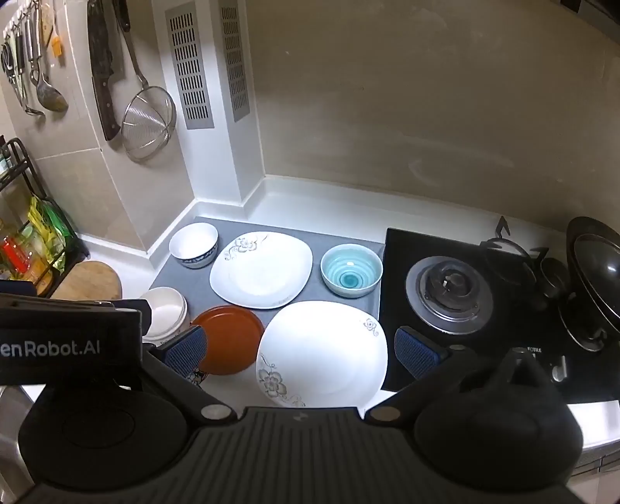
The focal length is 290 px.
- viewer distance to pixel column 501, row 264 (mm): 572
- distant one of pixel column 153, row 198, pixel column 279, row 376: pixel column 153, row 198
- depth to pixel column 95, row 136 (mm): 379
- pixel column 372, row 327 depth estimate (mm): 470
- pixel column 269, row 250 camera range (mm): 630
